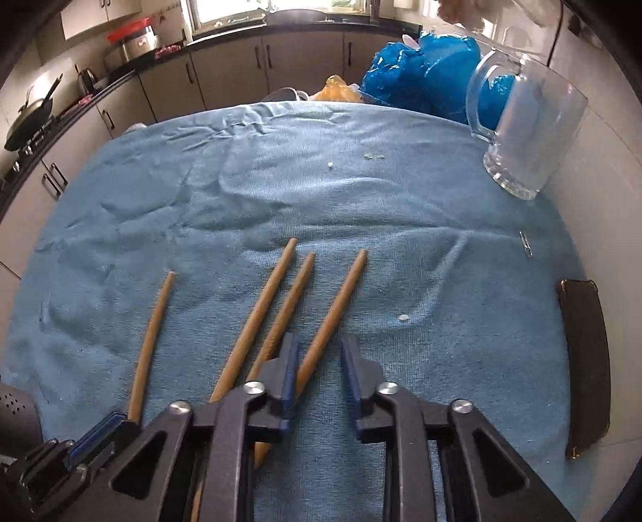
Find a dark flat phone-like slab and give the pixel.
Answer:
(585,361)

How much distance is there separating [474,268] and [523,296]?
0.167 feet

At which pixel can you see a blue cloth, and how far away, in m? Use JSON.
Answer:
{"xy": [361, 209], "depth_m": 0.170}

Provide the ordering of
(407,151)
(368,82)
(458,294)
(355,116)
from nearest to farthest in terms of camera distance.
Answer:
(458,294), (407,151), (355,116), (368,82)

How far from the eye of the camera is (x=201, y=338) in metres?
0.13

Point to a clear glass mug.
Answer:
(525, 132)

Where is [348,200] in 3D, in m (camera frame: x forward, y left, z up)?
(0.174, -0.023, 0.057)

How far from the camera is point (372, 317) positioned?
0.13 metres

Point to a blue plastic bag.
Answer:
[421, 72]

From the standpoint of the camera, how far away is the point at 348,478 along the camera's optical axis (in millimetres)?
94

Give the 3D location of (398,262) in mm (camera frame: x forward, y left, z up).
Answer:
(150, -51, 9)

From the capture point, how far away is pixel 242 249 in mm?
156

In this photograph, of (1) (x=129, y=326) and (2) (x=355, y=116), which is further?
(2) (x=355, y=116)

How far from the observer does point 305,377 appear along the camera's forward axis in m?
0.12

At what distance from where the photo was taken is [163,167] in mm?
208

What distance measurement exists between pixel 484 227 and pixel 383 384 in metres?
0.16

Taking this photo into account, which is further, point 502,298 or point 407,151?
point 407,151

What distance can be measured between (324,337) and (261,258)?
0.06m

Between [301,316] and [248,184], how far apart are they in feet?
0.39

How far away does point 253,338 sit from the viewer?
0.13 m

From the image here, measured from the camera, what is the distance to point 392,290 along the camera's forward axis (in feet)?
0.47
